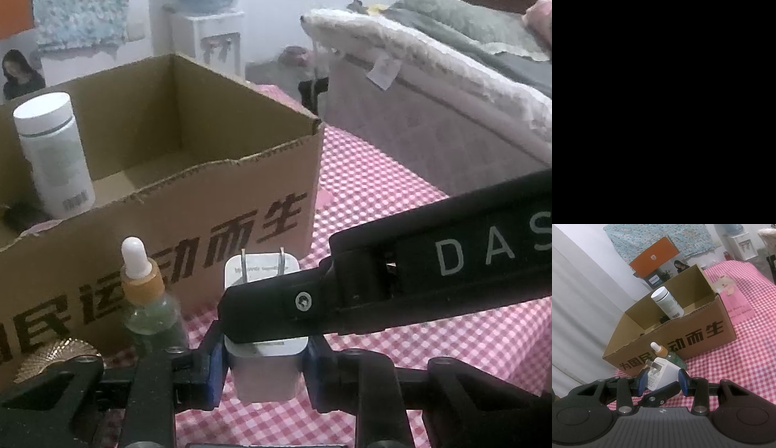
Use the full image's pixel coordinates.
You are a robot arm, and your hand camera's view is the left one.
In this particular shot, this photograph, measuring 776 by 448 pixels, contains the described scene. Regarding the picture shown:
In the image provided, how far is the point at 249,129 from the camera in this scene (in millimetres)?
299

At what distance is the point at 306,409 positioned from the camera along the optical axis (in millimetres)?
206

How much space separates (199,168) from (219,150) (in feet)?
0.54

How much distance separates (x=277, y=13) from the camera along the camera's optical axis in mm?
1868

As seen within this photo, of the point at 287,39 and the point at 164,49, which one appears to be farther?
the point at 287,39

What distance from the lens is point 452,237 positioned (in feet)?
0.21

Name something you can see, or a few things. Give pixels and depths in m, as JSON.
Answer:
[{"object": "white charger plug", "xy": [264, 366], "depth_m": 0.120}]

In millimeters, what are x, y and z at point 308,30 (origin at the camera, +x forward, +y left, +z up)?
(762, -66, 386)

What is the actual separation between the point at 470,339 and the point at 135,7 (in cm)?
176.3

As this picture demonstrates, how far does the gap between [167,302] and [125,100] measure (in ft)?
0.77

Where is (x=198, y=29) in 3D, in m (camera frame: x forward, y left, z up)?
(1.518, 0.309, 0.785)

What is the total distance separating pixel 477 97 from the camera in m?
0.52

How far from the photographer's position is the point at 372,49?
650 millimetres

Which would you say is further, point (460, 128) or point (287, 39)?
point (287, 39)

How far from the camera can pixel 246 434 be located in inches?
7.58

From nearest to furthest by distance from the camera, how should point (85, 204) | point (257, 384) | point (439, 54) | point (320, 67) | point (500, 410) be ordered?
point (500, 410) → point (257, 384) → point (85, 204) → point (439, 54) → point (320, 67)

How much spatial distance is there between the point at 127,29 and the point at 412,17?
1.29 m

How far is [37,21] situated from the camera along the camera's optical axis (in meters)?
1.29
